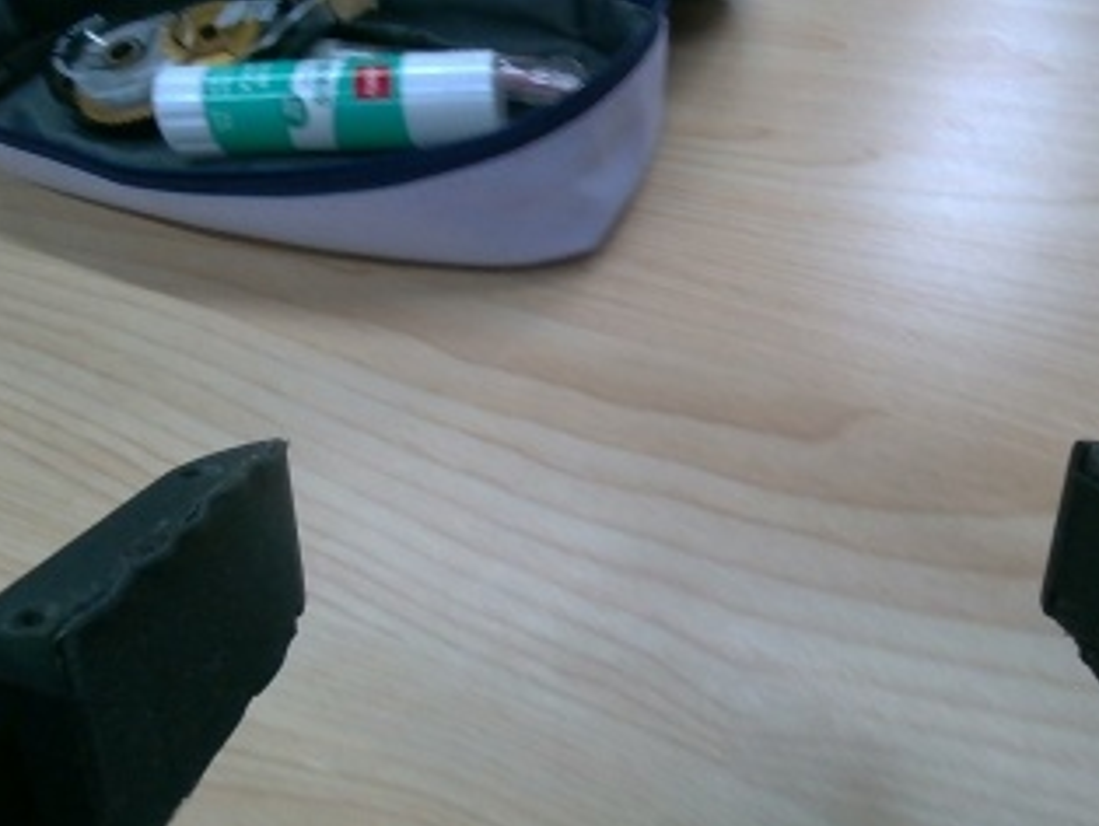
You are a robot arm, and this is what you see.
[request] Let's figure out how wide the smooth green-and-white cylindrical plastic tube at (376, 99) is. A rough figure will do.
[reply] Approximately 0.02 m.
